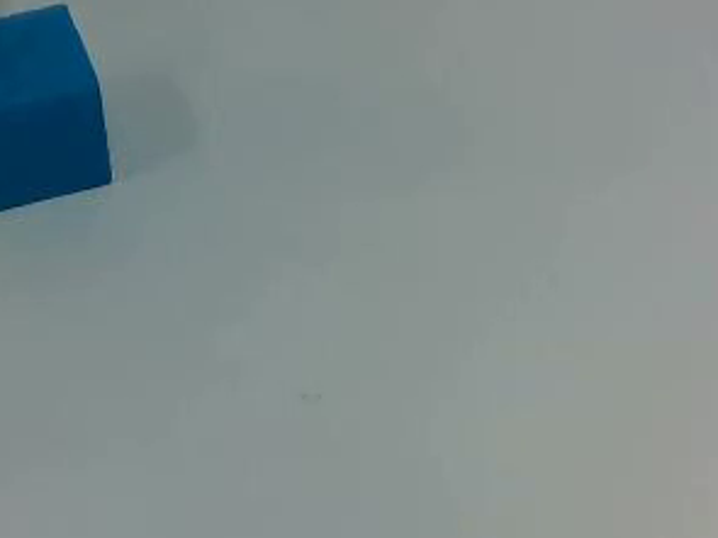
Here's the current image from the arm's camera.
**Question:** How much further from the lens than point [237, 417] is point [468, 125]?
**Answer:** 0.100 metres.

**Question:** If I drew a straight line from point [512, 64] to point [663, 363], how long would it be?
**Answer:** 0.159 metres.

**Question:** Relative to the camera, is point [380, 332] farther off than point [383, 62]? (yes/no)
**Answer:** No.

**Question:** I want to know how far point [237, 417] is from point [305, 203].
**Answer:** 0.102 metres.

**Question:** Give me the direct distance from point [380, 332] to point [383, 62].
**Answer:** 0.143 metres.

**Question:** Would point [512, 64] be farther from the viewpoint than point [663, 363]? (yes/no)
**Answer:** Yes.

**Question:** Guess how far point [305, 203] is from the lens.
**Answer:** 0.549 metres.

